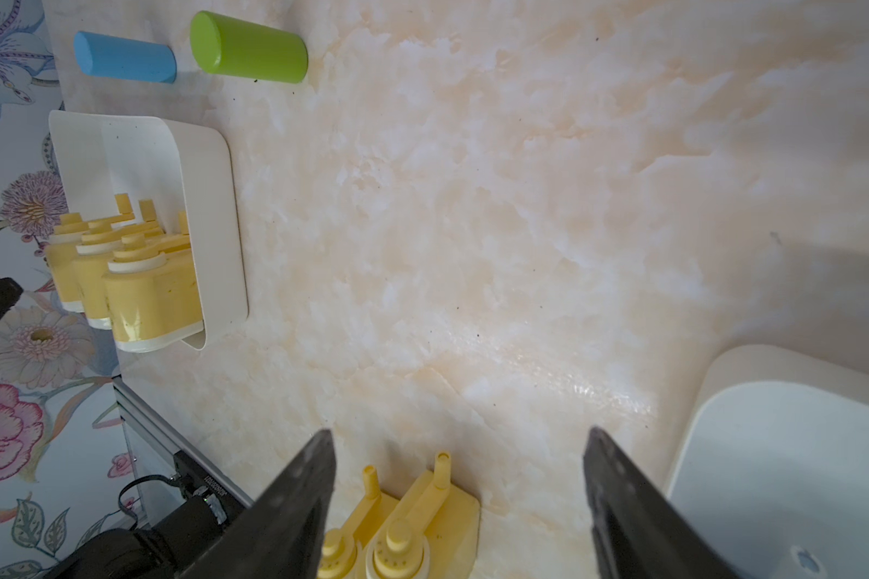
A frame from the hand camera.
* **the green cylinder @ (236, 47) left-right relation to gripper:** left
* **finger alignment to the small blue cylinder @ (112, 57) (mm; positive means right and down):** (-272, -85)
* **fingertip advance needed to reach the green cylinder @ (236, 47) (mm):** 166
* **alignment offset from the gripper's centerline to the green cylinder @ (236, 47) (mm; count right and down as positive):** (-126, -90)
